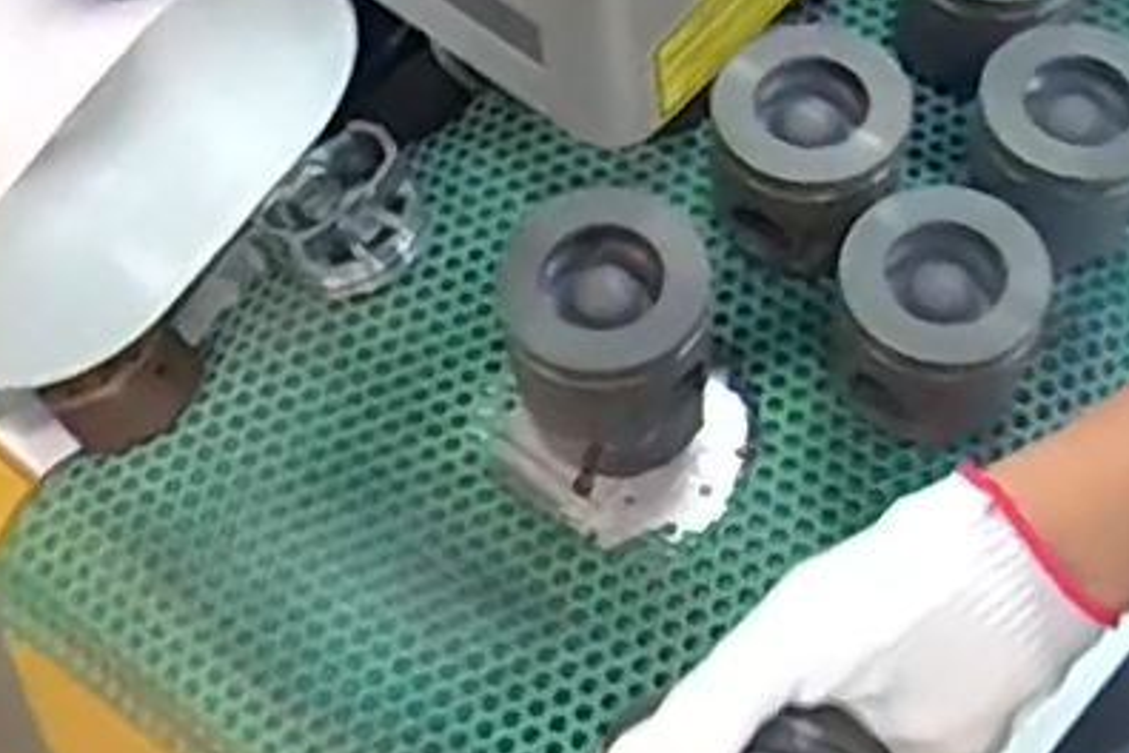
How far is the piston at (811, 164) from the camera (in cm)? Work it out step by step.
Edges: (811, 22), (811, 276)
Real size: about 11.9 cm
Apparent size = 276 - 22 = 254 px
Focal length: about 1580 px
Distance = focal length * real size / apparent size = 1580 * 11.9 / 254 = 74.0 cm
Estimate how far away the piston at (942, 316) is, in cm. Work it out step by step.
Edges: (942, 184), (942, 448)
Real size: about 11.8 cm
Apparent size = 448 - 184 = 264 px
Distance = focal length * real size / apparent size = 1580 * 11.8 / 264 = 70.6 cm
